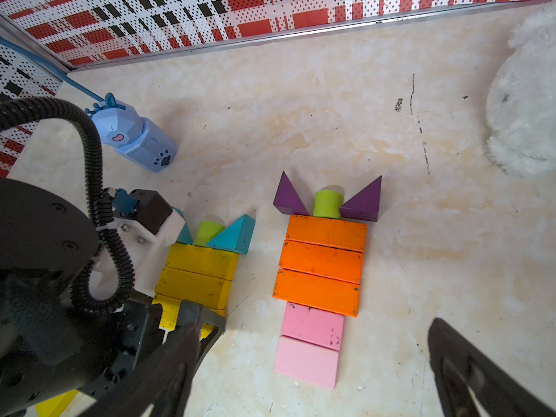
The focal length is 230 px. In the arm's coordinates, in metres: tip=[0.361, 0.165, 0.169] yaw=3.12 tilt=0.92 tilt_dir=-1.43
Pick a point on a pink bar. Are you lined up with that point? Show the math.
Pink bar: at (310, 325)
Going straight down, the gripper lands at: (341, 331)
Error right in the picture ≈ -0.030 m
Error up in the picture ≈ 0.004 m
Picture right, in the arm's axes = (cos(yaw), sin(yaw)) = (cos(3.12), sin(3.12)) = (-1.000, 0.022)
Picture up, in the arm's axes = (-sin(yaw), cos(yaw)) = (-0.022, -1.000)
Move = error right * picture right + error up * picture up = -0.030 * (-1.000, 0.022) + 0.004 * (-0.022, -1.000) = (0.030, -0.005) m
New position = tip + move = (0.361, 0.165) + (0.030, -0.005) = (0.391, 0.160) m
Distance to move = sqrt(0.030^2 + (-0.005)^2) = 0.030 m
Lined up (within 0.02 m)? 0.030 >= 0.02, so no
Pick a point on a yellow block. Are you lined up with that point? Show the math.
Yellow block: at (206, 261)
Going straight down, the gripper lands at: (341, 331)
Error right in the picture ≈ -0.158 m
Error up in the picture ≈ 0.068 m
Picture right, in the arm's axes = (cos(yaw), sin(yaw)) = (cos(3.12), sin(3.12)) = (-1.000, 0.022)
Picture up, in the arm's axes = (-sin(yaw), cos(yaw)) = (-0.022, -1.000)
Move = error right * picture right + error up * picture up = -0.158 * (-1.000, 0.022) + 0.068 * (-0.022, -1.000) = (0.157, -0.071) m
New position = tip + move = (0.361, 0.165) + (0.157, -0.071) = (0.518, 0.094) m
Distance to move = sqrt(0.157^2 + (-0.071)^2) = 0.172 m
Lined up (within 0.02 m)? 0.172 >= 0.02, so no
